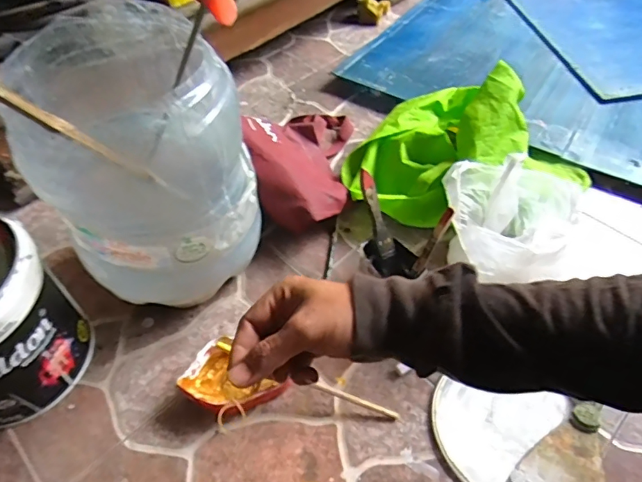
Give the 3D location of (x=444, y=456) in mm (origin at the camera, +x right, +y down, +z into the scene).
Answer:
(140, 243, 542)

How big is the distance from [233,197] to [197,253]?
79 mm

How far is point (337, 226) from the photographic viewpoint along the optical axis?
77.2 centimetres

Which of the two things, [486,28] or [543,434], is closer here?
[543,434]

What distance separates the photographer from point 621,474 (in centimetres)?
53.1

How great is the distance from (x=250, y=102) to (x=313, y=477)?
2.476 ft

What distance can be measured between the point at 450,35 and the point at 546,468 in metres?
0.99

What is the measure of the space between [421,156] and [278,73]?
18.99 inches

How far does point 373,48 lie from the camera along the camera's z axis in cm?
110.5

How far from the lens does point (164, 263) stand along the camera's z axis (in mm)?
562

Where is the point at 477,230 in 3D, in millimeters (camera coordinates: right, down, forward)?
(185, -13, 567)

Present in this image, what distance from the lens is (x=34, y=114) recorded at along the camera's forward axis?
398 mm

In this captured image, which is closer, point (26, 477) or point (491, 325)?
point (491, 325)

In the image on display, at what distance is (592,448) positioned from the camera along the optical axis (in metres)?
0.54

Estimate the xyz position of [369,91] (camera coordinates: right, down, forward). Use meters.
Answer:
(0.102, -0.315, 1.008)

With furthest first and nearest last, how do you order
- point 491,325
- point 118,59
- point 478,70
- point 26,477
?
point 478,70, point 118,59, point 26,477, point 491,325

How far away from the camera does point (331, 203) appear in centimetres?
73.2

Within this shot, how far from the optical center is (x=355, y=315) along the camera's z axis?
1.076ft

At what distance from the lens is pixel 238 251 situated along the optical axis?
24.47 inches

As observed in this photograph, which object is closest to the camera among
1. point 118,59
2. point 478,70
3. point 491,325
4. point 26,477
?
point 491,325

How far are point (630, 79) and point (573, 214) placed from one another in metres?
0.66

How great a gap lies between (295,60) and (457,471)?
3.008ft

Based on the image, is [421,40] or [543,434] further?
[421,40]
